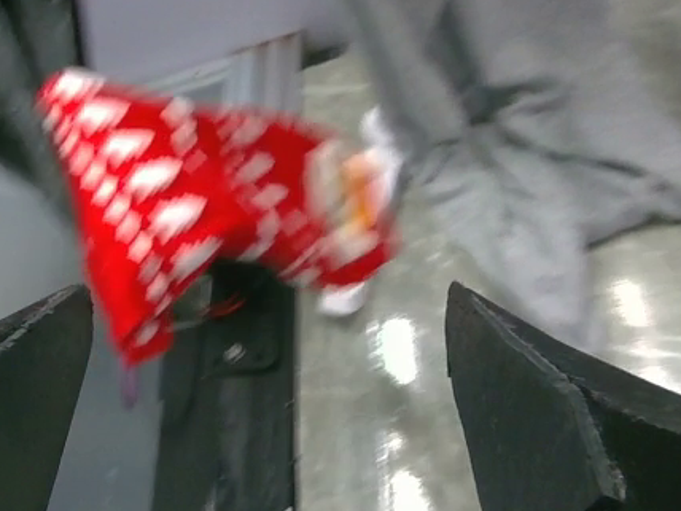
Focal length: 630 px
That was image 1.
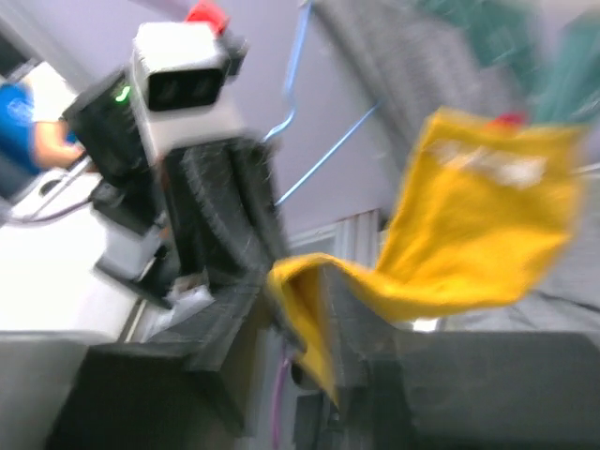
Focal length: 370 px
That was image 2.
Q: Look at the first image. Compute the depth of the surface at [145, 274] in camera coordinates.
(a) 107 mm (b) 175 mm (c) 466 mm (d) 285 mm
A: b
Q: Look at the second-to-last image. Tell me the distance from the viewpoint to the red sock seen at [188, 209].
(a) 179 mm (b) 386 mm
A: a
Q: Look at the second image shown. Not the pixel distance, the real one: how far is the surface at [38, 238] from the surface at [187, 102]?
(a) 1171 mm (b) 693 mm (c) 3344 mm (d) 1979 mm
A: d
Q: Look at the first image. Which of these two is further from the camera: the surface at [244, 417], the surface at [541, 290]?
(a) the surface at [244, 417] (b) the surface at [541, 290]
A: a
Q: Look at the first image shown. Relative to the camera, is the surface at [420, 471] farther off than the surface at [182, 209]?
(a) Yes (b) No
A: a
